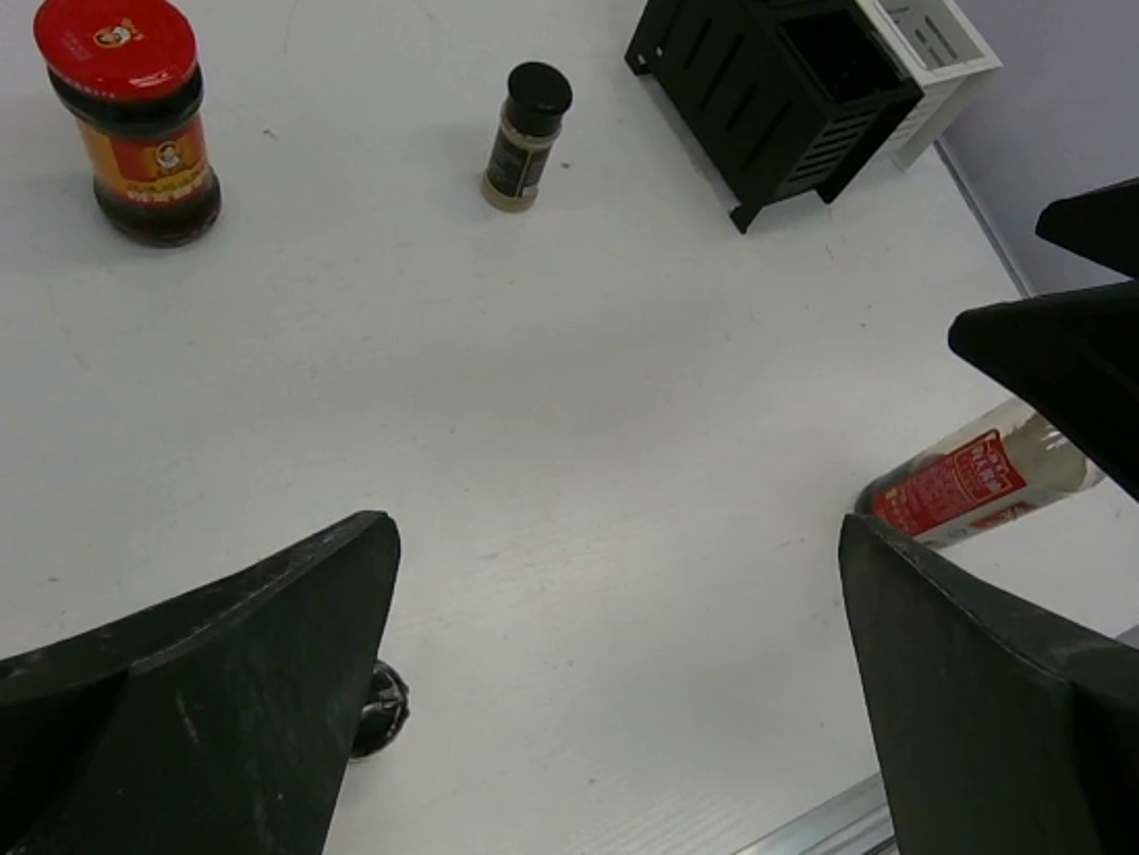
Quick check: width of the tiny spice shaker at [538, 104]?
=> 3.5 centimeters
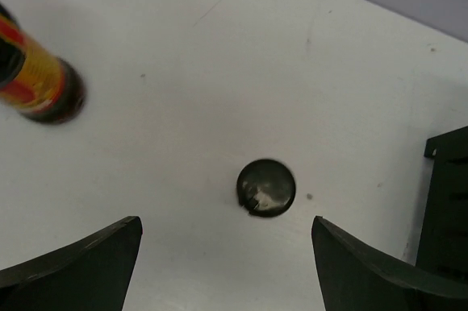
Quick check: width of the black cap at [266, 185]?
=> 4.0 centimeters
